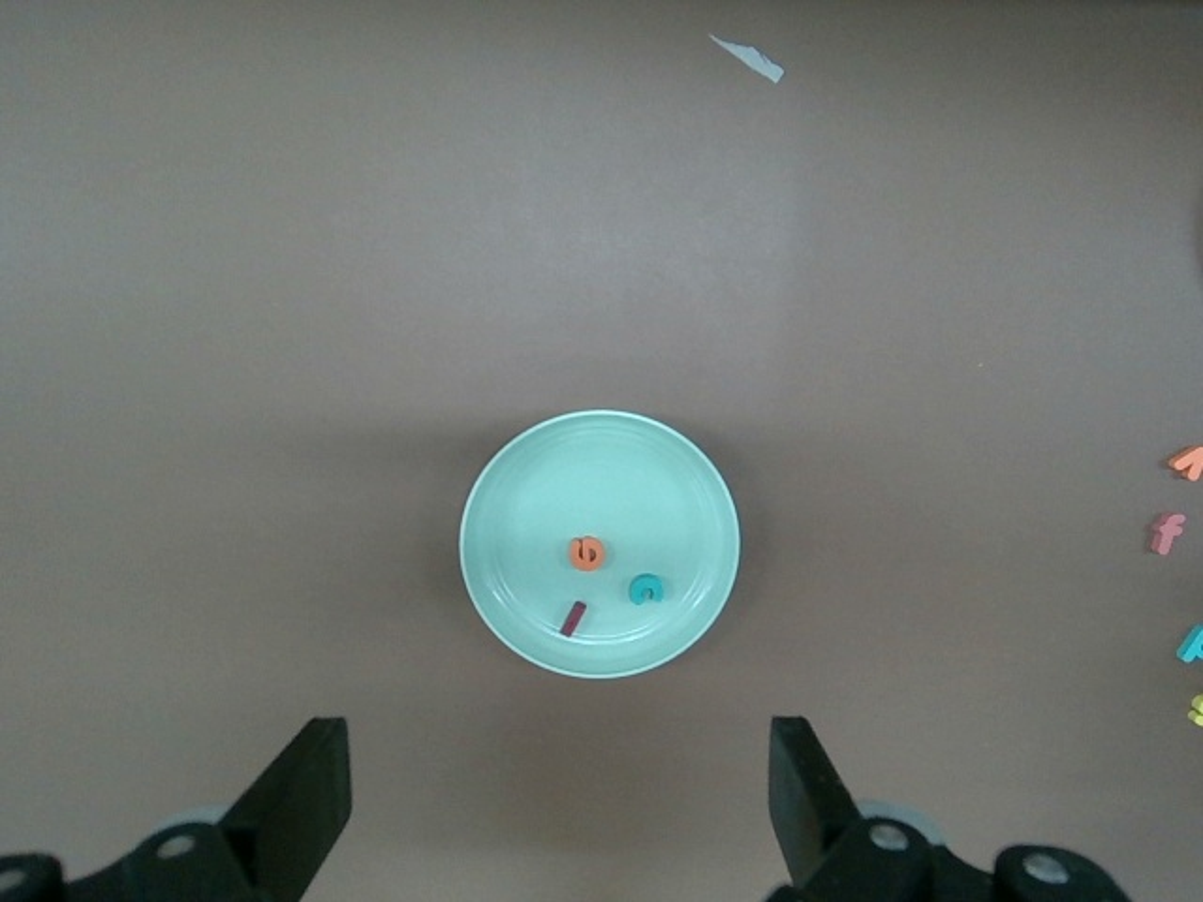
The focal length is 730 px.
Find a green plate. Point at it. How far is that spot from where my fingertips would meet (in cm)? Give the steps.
Where the fingertips would meet: at (561, 734), depth ≈ 16.4 cm
Green plate: at (611, 478), depth ≈ 52.6 cm
Forward = object depth − fingertip depth = 52.6 − 16.4 = 36.2 cm
Right of the fingertips ≈ 1.4 cm
Down from the fingertips ≈ -4.9 cm
Straight-line distance = √(forward² + right² + down²) = √(36.2² + 1.4² + (-4.9)²) = 36.6 cm
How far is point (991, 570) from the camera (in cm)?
55.3
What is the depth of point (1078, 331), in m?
0.52
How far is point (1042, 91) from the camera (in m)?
0.49
